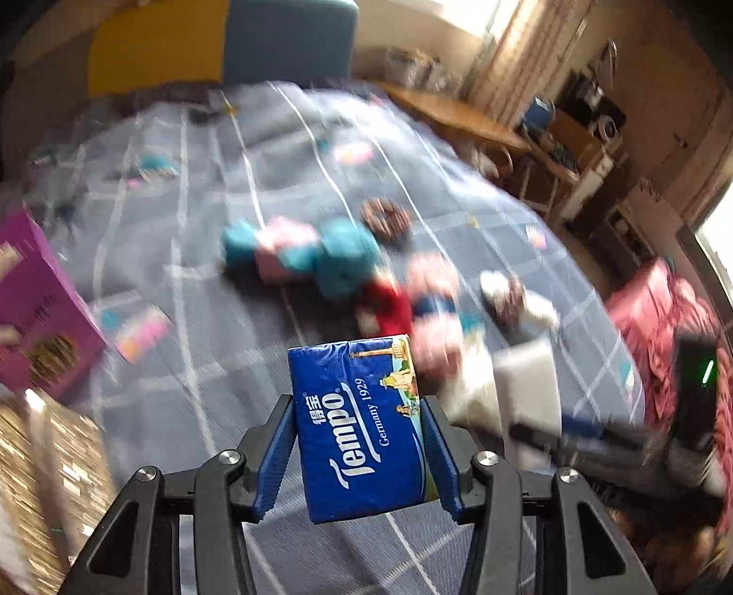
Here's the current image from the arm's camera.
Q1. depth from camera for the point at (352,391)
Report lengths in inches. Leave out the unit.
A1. 4.2

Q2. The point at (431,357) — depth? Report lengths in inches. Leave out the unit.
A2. 9.2

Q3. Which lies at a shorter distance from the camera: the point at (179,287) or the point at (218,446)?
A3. point at (218,446)

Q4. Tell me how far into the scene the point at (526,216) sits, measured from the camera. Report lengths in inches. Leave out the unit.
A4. 21.1

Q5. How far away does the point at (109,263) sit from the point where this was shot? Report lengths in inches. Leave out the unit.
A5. 9.0

